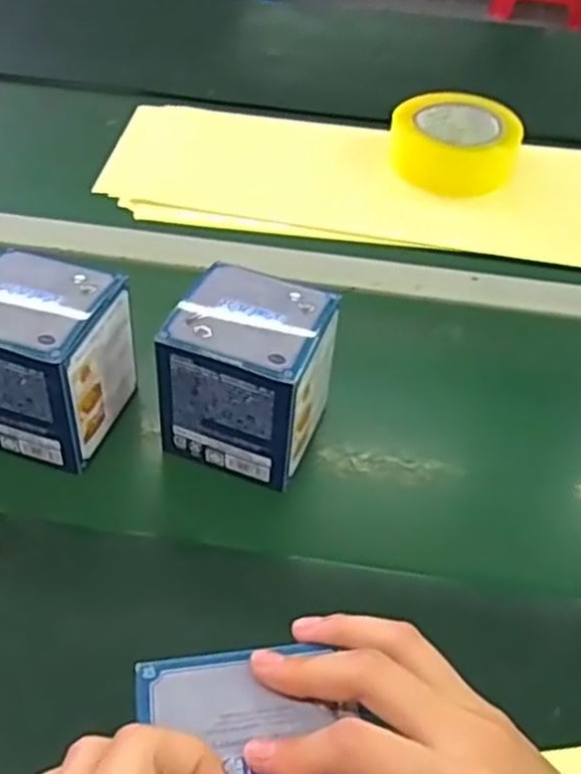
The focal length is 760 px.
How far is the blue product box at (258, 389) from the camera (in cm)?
44.9
